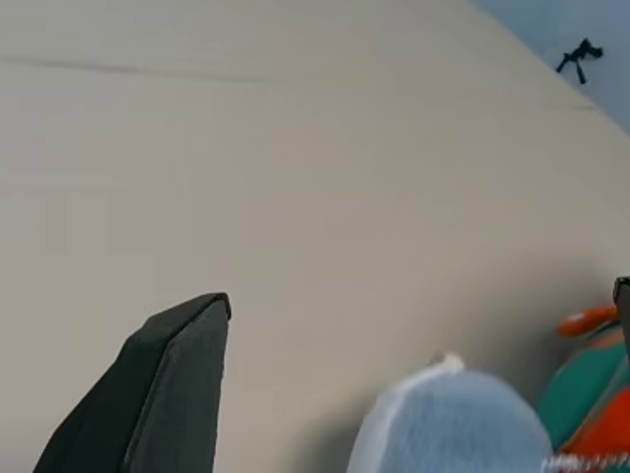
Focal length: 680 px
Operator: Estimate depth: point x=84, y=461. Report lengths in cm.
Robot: 7.9 cm
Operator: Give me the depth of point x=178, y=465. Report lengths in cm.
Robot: 9.4 cm
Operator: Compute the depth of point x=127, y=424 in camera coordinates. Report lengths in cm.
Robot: 8.4 cm
